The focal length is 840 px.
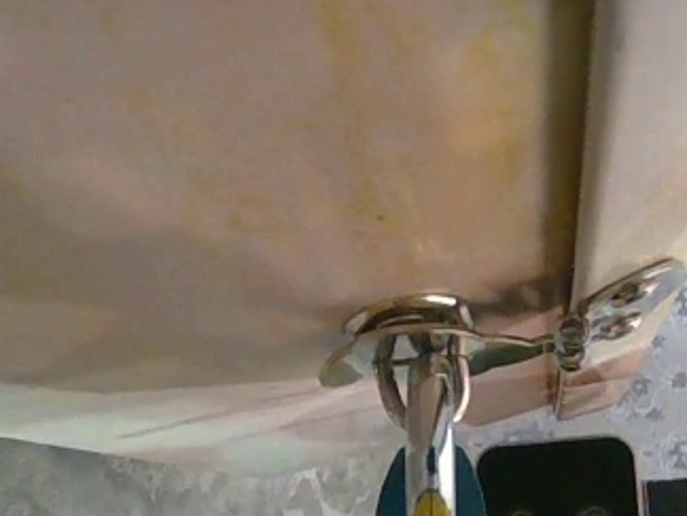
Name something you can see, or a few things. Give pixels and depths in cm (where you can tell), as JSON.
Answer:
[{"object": "metal ring", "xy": [389, 387]}, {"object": "pink pouch", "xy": [151, 94], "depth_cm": 6.1}]

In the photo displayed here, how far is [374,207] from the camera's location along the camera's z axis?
0.079 metres

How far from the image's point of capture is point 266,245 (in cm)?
8.4

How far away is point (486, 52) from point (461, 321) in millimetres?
48

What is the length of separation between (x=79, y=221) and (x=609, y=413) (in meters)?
0.602

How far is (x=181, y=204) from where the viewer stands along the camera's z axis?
0.247 ft

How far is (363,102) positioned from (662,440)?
616 mm

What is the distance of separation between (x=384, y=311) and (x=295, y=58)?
4.7 cm

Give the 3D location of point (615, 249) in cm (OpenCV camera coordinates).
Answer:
(3.1, -0.1, 9.2)

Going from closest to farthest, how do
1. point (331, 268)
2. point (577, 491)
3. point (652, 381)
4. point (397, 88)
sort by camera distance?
1. point (397, 88)
2. point (331, 268)
3. point (577, 491)
4. point (652, 381)

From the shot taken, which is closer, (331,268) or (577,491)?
(331,268)

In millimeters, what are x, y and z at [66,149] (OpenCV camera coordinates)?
(-21, -8, 66)

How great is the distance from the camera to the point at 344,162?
71 millimetres

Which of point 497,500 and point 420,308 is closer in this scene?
point 420,308

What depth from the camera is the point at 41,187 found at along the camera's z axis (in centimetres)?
7.0

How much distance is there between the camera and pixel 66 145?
65mm

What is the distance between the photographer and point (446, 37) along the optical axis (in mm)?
58

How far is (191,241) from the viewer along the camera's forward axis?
8.2 centimetres
